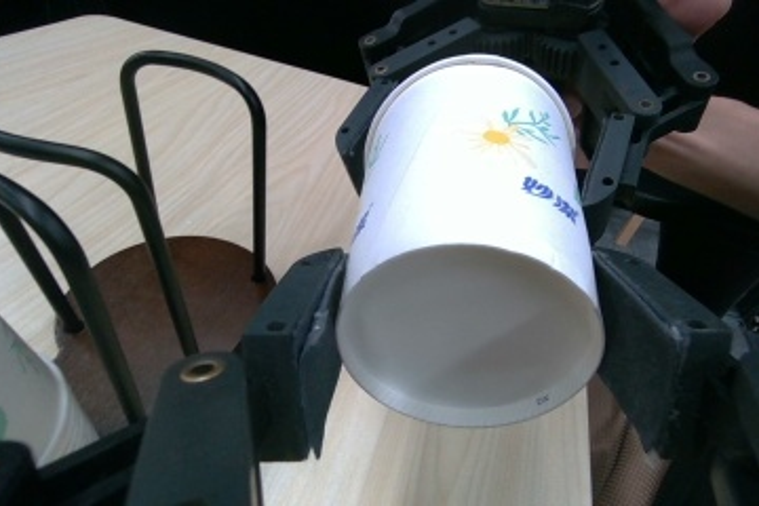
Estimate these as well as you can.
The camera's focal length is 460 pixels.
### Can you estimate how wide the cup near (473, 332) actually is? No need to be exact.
Approximately 4 cm

